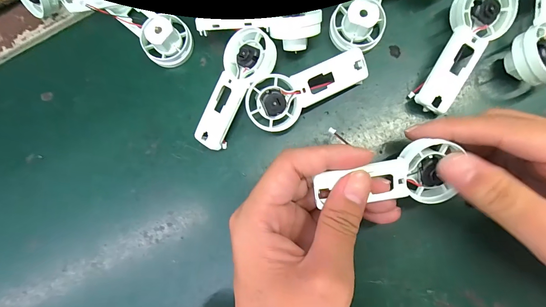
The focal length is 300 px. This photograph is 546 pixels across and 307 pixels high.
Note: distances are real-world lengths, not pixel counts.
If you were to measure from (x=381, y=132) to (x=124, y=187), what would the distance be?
21.4cm

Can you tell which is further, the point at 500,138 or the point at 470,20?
the point at 470,20

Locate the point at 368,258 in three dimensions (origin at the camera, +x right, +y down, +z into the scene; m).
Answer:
(0.070, 0.077, 0.219)

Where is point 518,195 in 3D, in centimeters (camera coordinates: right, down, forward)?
(12.4, 2.1, 15.0)

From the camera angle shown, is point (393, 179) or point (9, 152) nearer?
point (393, 179)

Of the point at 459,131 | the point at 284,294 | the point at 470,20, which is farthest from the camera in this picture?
the point at 470,20

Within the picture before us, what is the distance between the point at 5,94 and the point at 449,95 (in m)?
0.369

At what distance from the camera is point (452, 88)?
207 millimetres

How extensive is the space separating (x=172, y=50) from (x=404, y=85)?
0.185m

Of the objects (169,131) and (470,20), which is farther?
(169,131)

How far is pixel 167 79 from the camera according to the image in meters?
0.250

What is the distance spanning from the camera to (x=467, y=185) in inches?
6.36

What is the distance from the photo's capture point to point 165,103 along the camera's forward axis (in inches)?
9.82

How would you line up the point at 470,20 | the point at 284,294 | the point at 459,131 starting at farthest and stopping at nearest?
the point at 470,20
the point at 459,131
the point at 284,294

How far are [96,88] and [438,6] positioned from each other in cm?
28.7

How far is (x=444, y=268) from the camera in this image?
8.36 inches

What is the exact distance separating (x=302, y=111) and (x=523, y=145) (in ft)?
0.420

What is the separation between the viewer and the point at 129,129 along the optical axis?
250 millimetres

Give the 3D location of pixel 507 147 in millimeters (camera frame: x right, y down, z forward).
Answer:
(127, -3, 161)

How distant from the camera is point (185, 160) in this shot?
0.245m

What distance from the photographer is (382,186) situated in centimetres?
17.9

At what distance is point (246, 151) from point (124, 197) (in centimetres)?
11.3

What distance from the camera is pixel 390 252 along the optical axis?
0.218 m
